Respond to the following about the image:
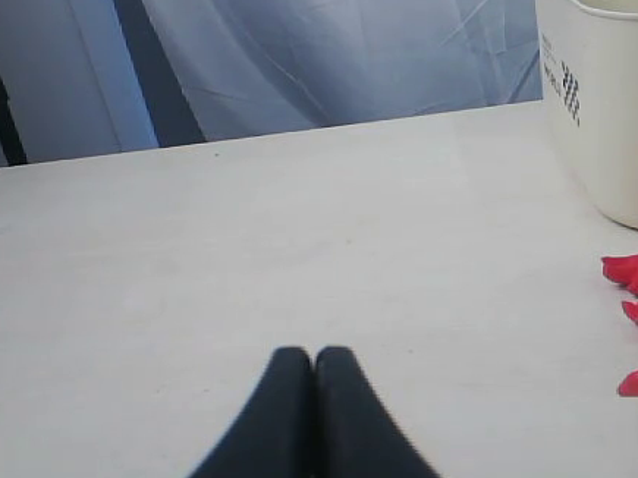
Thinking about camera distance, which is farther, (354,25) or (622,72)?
(354,25)

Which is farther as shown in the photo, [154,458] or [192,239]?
[192,239]

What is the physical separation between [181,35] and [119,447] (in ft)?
2.175

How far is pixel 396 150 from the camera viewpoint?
0.626 m

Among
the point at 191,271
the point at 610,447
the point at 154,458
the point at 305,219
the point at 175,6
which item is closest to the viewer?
the point at 610,447

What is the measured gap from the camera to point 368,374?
1.312 feet

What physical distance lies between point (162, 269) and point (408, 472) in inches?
18.17

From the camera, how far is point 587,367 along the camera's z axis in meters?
0.379

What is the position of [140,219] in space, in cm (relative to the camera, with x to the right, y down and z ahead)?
(-14.8, -1.7, 59.7)

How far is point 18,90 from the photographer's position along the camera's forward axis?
110.5 centimetres

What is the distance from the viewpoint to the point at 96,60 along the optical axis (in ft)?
3.452

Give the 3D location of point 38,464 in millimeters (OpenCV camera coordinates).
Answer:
(-146, 117, 384)

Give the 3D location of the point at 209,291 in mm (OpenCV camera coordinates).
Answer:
(-75, 35, 492)

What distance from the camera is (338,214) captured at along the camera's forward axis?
1.806 ft

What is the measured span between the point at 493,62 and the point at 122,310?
51.9cm

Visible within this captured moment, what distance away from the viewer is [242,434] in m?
0.089

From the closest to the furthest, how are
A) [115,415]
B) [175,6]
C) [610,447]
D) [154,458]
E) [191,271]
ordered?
1. [610,447]
2. [154,458]
3. [115,415]
4. [191,271]
5. [175,6]

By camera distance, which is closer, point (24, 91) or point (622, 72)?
point (622, 72)

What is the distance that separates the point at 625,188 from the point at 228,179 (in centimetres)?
32.5

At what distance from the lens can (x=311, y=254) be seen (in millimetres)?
510

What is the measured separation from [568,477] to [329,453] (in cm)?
27.3

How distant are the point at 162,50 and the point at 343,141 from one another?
0.414 m

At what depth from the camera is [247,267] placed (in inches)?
20.04
